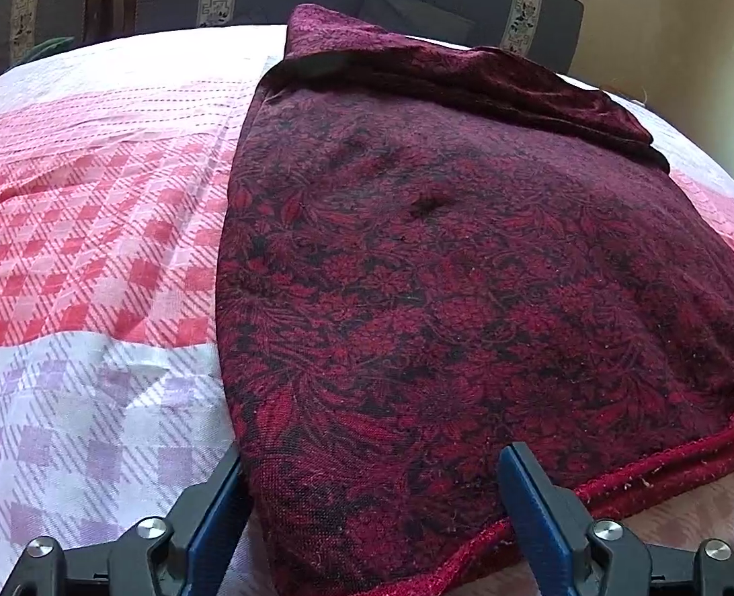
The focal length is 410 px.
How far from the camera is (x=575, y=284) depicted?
179mm

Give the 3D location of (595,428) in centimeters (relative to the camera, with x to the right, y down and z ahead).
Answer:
(8.4, 4.6, 13.0)

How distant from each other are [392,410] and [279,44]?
0.466 metres

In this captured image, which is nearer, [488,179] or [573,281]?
[573,281]

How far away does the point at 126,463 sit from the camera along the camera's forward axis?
10.6 centimetres

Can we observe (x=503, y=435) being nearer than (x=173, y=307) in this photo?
Yes

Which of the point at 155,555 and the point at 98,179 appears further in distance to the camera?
the point at 98,179

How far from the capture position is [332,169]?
8.39 inches

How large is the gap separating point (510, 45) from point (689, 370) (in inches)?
55.13

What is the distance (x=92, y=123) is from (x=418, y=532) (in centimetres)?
33.6

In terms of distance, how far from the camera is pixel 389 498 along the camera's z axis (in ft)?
0.337

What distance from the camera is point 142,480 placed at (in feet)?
0.340

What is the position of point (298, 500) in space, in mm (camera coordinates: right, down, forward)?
(-18, 51, 95)

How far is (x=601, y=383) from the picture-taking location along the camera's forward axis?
14.3 centimetres

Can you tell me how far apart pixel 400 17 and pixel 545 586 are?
1.358 meters

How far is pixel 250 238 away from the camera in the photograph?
0.168 metres

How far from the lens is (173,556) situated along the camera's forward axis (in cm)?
6.3

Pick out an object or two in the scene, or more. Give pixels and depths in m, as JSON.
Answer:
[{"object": "checked bedcover", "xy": [42, 258], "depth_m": 0.155}]
